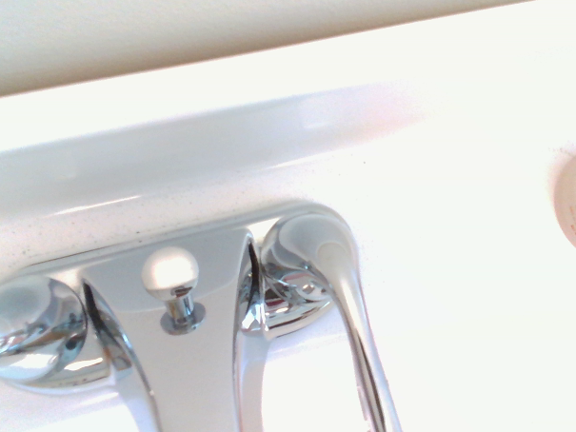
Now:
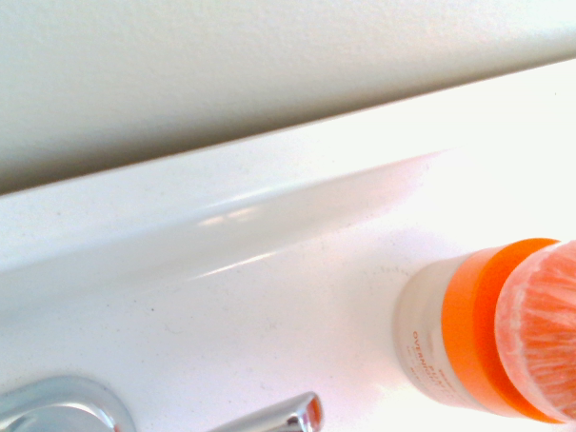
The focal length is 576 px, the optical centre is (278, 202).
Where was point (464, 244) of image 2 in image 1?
out of view
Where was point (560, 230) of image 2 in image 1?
out of view
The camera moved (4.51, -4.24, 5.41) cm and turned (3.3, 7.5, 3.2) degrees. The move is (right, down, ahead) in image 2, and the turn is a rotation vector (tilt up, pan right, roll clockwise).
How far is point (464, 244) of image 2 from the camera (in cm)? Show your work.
In image 1: out of view, so can't triangulate
Estimated depth ≈ 23.8 cm
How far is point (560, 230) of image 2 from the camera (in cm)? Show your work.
In image 1: out of view, so can't triangulate
Estimated depth ≈ 25.1 cm
